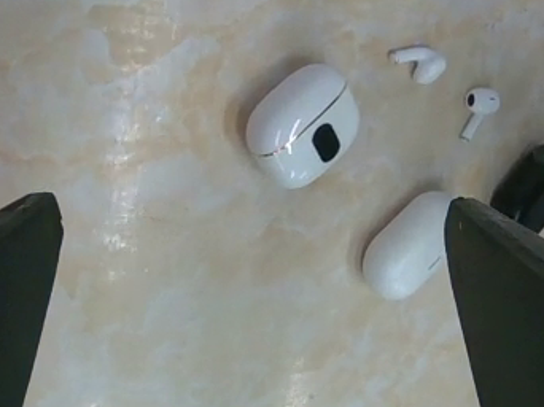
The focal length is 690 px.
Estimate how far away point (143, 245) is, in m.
0.291
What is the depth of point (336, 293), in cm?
36.3
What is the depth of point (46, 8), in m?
0.245
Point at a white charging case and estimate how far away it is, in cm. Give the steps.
Location: (303, 124)
Edge pixels: (262, 168), (346, 83)
Size in the image = sqrt((346 - 262)^2 + (168 - 83)^2) = 120 px
Actual size ≈ 5.2 cm
Distance = focal length * actual size / size in the image = 690 * 5.2 / 120 = 29.9 cm
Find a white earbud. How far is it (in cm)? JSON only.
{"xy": [481, 100], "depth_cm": 37.5}
